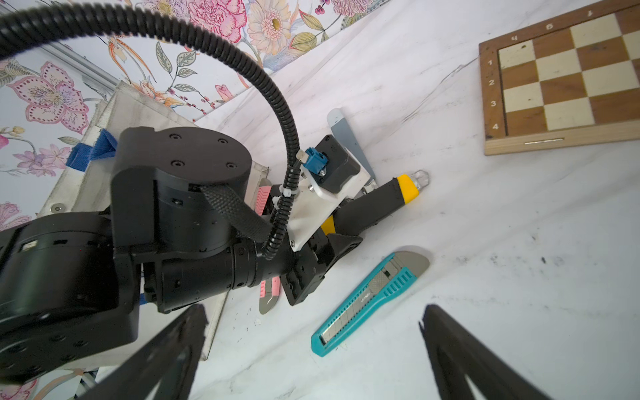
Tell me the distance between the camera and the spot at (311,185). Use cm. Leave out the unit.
18.3
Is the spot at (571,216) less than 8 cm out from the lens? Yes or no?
No
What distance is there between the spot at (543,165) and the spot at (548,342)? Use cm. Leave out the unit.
14.0
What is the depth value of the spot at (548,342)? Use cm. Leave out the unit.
16.9
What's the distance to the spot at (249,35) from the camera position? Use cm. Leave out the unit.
54.6
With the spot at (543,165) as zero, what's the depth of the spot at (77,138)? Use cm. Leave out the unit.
42.3
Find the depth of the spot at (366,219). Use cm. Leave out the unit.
26.5
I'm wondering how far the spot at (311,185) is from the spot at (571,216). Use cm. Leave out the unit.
21.8
